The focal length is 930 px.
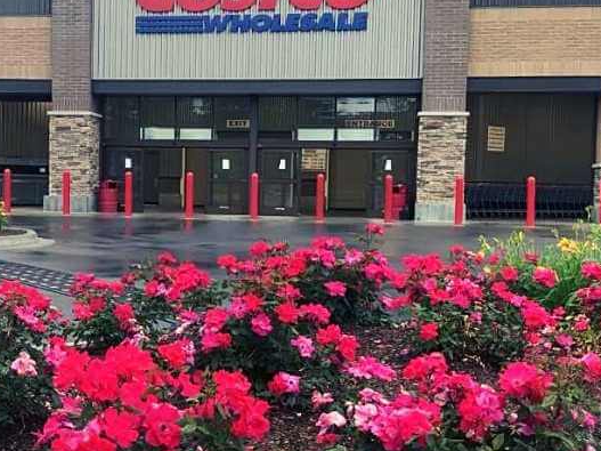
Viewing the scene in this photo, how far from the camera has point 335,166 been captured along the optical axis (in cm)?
3154

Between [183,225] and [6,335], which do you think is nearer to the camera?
[6,335]

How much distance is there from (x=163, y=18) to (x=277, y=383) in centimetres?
2381

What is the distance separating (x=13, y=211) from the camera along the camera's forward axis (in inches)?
1041

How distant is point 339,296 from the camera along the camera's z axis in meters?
6.14

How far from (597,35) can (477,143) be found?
549cm

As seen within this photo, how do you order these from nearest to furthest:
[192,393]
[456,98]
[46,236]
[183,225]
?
[192,393]
[46,236]
[183,225]
[456,98]

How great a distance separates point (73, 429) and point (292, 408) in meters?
2.12

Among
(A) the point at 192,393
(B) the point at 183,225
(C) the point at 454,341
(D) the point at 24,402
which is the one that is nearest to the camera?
(A) the point at 192,393

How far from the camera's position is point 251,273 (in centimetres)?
532

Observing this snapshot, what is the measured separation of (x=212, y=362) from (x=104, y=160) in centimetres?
2464

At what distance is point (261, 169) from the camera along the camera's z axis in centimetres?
2835

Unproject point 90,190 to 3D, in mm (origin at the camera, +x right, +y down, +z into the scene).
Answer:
(-6174, -1047, 27058)

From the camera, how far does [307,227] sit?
70.9 ft

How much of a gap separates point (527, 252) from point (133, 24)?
21177 mm

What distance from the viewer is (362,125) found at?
27.8m

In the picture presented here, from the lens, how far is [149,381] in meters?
2.94

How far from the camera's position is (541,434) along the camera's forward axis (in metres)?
3.18

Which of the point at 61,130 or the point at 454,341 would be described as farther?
the point at 61,130

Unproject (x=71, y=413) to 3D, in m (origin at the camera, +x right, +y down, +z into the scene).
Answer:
(-0.67, 0.55, 2.67)

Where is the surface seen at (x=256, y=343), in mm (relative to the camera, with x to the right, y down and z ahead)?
(-225, 591, 4696)

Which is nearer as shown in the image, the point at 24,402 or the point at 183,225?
the point at 24,402

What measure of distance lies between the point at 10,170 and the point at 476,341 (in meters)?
26.2
